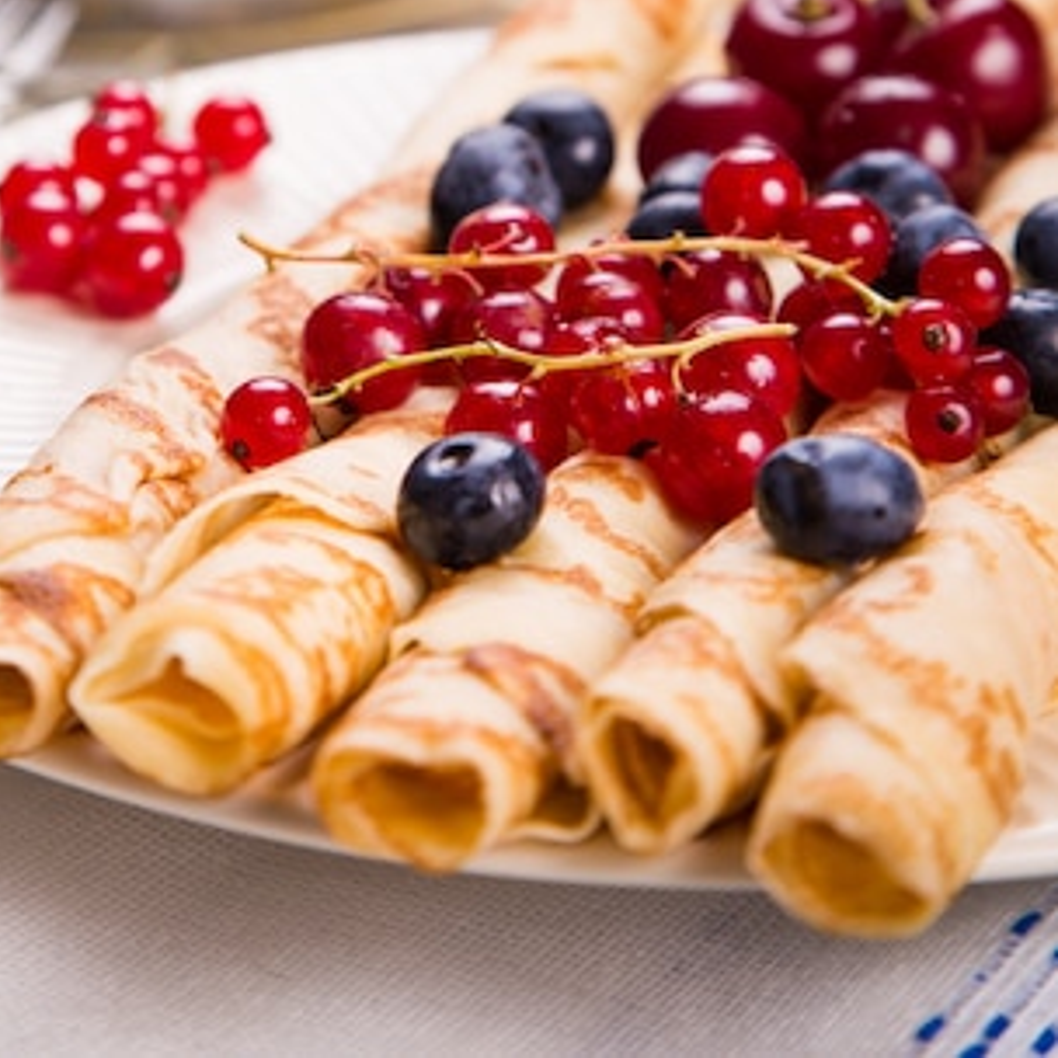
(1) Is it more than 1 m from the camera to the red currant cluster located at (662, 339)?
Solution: No
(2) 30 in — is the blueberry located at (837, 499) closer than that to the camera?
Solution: Yes
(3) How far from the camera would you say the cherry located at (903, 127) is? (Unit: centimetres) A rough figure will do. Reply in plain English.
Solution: The depth of the cherry located at (903, 127) is 64 cm.
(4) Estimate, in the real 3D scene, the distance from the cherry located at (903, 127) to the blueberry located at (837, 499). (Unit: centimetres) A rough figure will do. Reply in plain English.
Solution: Taking depth into account, the cherry located at (903, 127) and the blueberry located at (837, 499) are 12 cm apart.
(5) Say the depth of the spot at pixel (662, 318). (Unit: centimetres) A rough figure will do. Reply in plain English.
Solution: From the viewpoint of this photo, the spot at pixel (662, 318) is 59 cm away.
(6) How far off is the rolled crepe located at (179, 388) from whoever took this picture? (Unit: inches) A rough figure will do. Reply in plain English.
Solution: The distance between the lens and the rolled crepe located at (179, 388) is 23 in.
